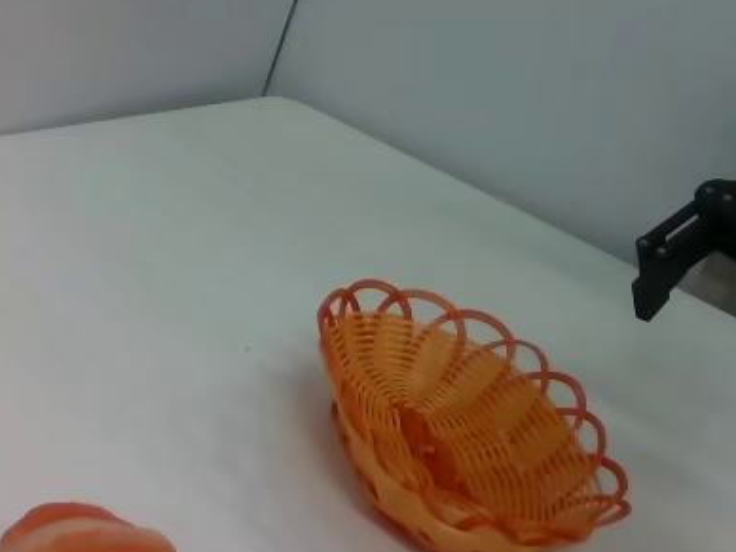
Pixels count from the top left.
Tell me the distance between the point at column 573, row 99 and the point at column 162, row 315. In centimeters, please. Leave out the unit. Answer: 45.3
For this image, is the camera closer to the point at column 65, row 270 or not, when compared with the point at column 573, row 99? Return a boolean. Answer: True
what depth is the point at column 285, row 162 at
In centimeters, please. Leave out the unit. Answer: 80.2
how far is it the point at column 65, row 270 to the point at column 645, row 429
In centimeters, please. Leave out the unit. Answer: 30.8
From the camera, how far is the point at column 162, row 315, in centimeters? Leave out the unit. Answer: 53.5
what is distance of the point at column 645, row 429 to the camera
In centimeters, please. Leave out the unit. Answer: 61.5
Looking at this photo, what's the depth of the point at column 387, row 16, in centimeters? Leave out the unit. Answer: 92.4
